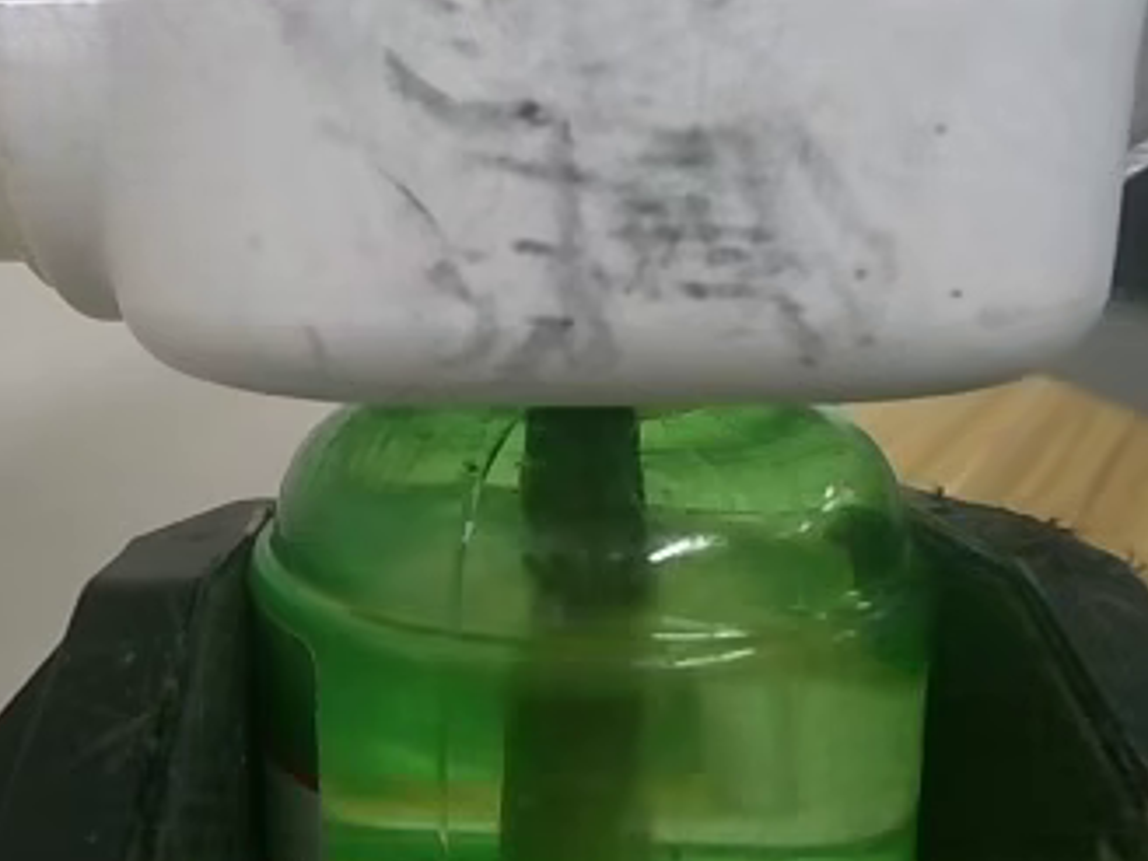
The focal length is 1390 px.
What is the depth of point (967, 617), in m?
0.078
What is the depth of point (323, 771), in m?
0.076
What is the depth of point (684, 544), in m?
0.069
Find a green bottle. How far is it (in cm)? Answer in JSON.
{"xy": [589, 666], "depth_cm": 6.9}
